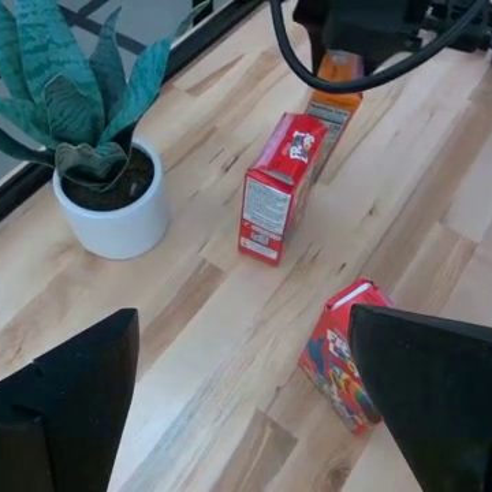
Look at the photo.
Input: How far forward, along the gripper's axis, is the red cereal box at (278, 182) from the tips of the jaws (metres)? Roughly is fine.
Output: 0.23 meters
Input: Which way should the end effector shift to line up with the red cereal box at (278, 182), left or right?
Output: Right
